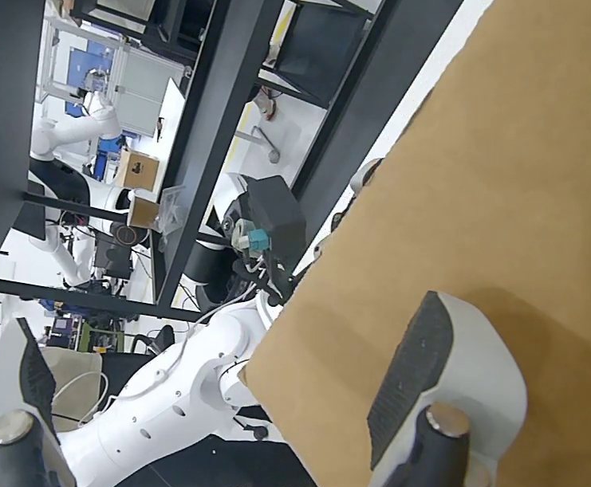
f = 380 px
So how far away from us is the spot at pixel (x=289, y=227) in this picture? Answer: Around 29.0 centimeters
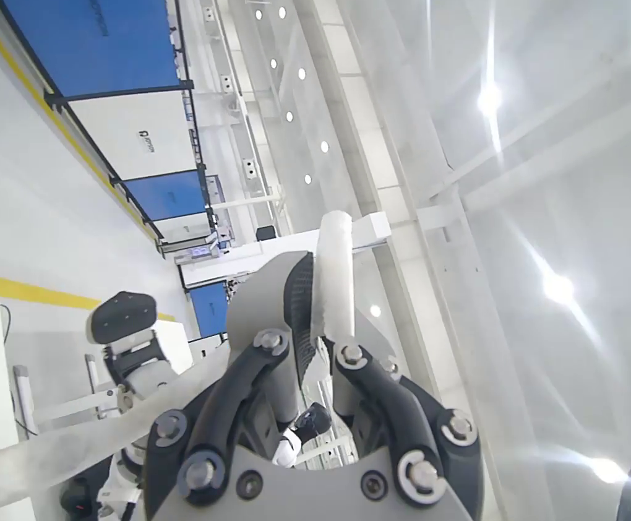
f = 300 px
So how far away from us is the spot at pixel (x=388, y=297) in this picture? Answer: Around 909.2 centimeters
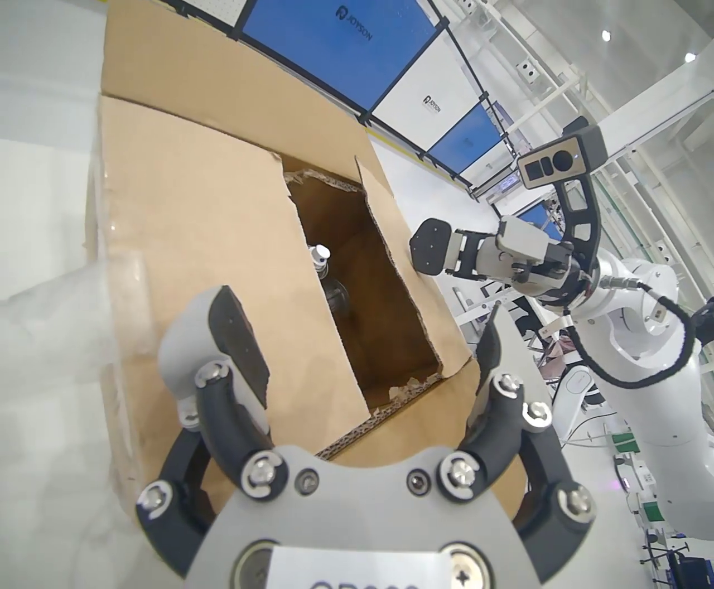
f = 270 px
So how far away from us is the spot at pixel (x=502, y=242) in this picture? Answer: Around 17.3 centimeters
